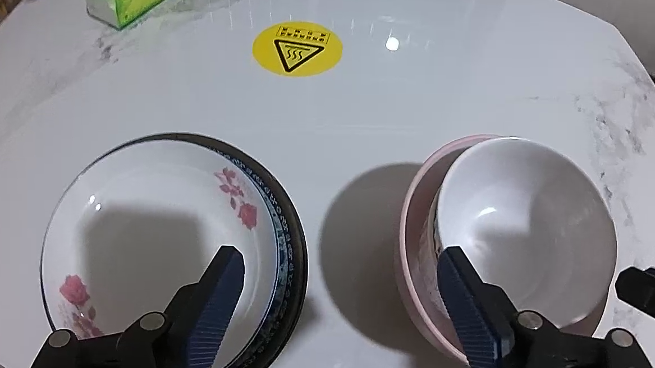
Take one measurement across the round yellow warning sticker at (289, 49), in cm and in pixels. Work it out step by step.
Physical size: about 9.9 cm
Endpoints: (252, 49), (342, 49)
Size in the image = 342 - 252 = 90 px
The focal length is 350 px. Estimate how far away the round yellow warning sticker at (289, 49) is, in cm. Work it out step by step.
Distance = focal length * physical size / size in the image = 350 * 9.9 / 90 = 38.5 cm
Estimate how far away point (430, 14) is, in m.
0.442
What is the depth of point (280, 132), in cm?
29.9
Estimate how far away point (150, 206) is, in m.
0.231
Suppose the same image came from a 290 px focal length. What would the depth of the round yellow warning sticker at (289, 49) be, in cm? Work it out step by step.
Distance = focal length * physical size / size in the image = 290 * 9.9 / 90 = 31.9 cm
